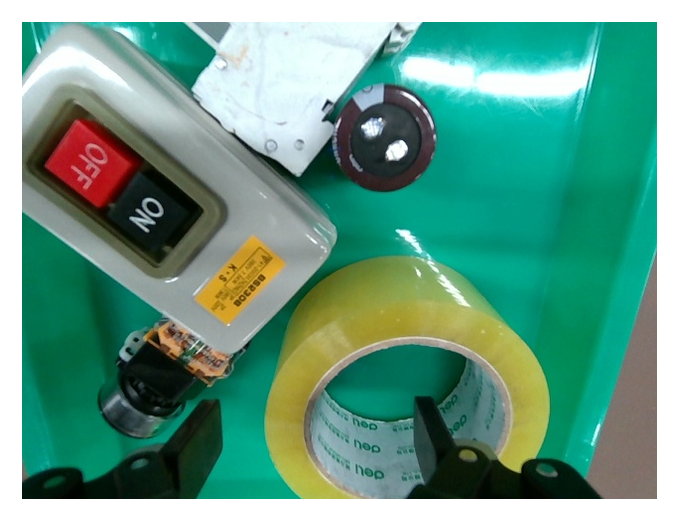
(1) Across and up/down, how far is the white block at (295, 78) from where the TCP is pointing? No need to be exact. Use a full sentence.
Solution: The horizontal and vertical correction to target the white block at (295, 78) is 0 in to the left and 5 in up.
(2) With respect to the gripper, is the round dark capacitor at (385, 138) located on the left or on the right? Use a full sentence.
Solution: To grasp the round dark capacitor at (385, 138), the jaws have to slide right.
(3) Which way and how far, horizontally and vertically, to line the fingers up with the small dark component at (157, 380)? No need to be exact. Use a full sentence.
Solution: The gripper is lined up with the small dark component at (157, 380) once it moves 3 in to the left and 1 in up.
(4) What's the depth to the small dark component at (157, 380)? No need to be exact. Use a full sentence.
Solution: The camera depth at the small dark component at (157, 380) is 6 in.
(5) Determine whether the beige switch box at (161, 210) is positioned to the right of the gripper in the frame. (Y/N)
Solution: N.
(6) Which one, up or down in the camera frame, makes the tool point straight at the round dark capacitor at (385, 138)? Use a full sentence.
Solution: In the camera picture, the jaws need to travel toward the round dark capacitor at (385, 138) by going up.
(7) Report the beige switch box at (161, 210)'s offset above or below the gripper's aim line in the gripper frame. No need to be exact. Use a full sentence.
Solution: In the gripper's frame, the beige switch box at (161, 210) sits relative to its pointing line, up or down, at 3 in up.
